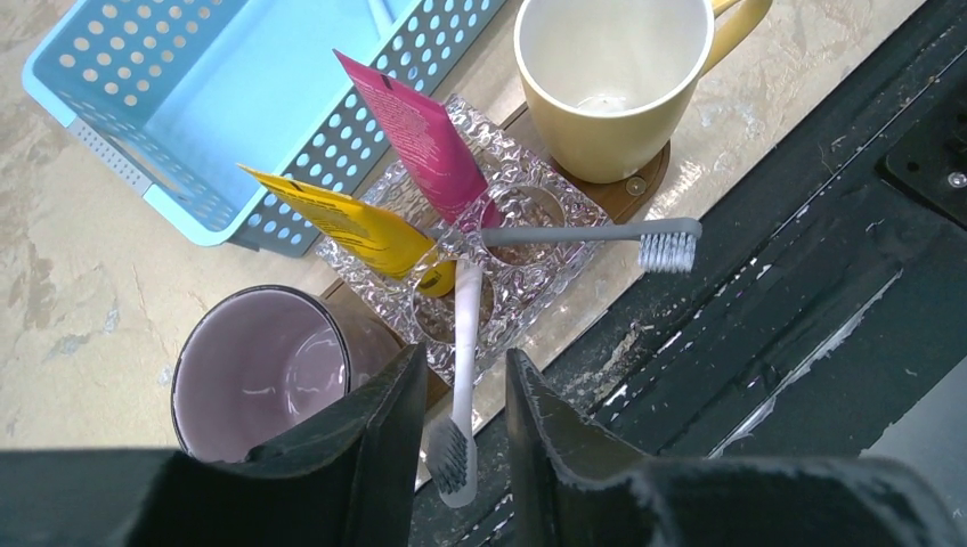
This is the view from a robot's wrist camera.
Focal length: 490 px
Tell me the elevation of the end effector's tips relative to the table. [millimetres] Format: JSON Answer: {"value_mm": 164}
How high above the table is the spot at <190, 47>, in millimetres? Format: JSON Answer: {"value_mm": 19}
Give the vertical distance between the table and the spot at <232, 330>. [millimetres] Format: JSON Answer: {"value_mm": 96}
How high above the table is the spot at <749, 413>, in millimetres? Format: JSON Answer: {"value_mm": 0}
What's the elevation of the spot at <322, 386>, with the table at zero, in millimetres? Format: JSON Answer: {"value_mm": 35}
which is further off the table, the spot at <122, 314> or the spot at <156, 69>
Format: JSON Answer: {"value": "spot at <156, 69>"}
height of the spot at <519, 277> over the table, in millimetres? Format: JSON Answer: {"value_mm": 101}
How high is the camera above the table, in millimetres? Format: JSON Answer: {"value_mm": 310}
